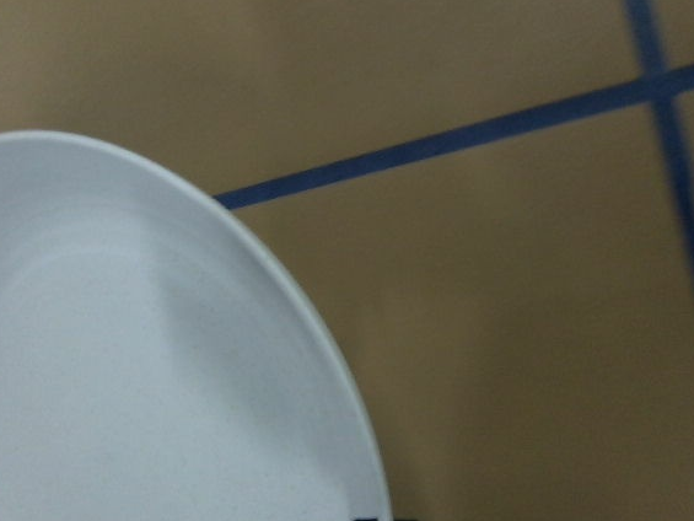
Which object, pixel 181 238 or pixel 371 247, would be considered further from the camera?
pixel 371 247

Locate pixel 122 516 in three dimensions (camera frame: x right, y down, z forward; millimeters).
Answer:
(-77, 88, 195)

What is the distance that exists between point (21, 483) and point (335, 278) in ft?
0.505

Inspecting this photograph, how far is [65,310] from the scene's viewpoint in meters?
0.193

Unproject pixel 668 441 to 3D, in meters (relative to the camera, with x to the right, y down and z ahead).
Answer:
(0.134, 0.076, 0.241)

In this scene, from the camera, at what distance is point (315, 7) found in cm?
27.0

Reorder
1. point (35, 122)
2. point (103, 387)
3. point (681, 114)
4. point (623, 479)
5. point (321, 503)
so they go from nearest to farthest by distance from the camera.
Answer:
point (321, 503) < point (103, 387) < point (681, 114) < point (623, 479) < point (35, 122)

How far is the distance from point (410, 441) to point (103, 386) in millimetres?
148

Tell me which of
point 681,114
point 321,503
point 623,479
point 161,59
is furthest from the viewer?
point 161,59

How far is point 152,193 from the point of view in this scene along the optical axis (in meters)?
0.169

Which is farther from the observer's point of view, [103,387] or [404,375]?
[404,375]

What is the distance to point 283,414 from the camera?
0.562 ft

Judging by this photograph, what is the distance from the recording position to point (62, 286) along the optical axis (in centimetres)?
19.2

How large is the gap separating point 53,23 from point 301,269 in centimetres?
20.7

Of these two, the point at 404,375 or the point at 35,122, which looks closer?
the point at 404,375

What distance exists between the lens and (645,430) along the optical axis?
0.243m

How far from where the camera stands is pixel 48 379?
0.199 m

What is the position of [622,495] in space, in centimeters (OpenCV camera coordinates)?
(11.9, 10.1, 24.9)

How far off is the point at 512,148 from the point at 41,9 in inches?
10.98

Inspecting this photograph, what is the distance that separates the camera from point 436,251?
0.865 feet

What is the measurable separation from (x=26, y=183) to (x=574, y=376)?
0.225m

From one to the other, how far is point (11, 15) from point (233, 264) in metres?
0.276

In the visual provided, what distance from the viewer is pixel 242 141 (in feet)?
0.951
